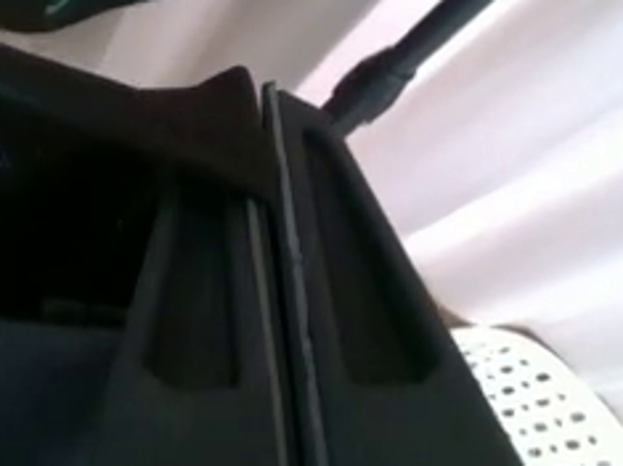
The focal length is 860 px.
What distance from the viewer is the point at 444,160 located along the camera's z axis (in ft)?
3.122

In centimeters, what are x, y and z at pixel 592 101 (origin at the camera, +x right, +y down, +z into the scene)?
(24.6, -11.8, 80.1)

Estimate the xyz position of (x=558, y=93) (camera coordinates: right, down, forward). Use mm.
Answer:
(223, -129, 820)

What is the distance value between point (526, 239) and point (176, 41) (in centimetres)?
46.2

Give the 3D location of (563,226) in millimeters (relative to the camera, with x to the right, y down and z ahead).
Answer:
(274, -10, 1003)

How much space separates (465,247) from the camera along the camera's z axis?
109.5cm

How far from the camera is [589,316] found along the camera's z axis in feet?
3.706

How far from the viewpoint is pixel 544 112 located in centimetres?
84.0

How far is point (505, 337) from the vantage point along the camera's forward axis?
1.243 meters

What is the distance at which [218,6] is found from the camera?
0.910 m

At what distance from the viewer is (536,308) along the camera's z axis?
1146mm

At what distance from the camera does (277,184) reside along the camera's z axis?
0.102 meters

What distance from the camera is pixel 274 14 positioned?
0.862 metres

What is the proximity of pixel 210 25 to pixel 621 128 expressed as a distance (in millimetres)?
428
